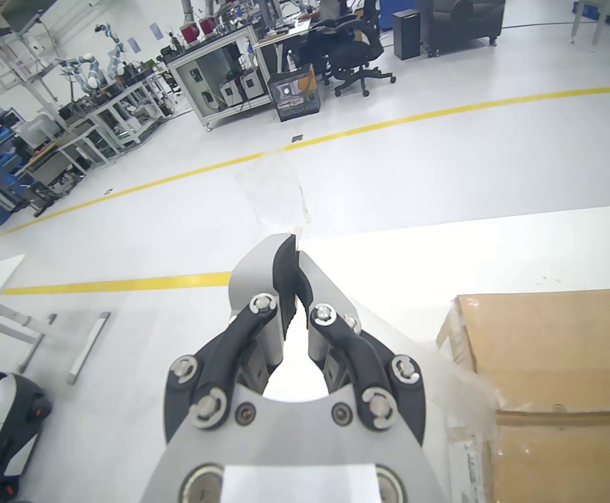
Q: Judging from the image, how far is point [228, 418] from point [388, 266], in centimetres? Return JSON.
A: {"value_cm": 47.1}
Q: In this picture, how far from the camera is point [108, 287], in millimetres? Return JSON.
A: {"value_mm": 1714}
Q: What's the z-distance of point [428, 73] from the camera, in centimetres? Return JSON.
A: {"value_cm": 224.6}
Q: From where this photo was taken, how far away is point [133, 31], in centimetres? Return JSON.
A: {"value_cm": 414.6}
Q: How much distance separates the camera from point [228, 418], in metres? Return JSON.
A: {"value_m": 0.060}
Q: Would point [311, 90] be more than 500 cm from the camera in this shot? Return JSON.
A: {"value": false}
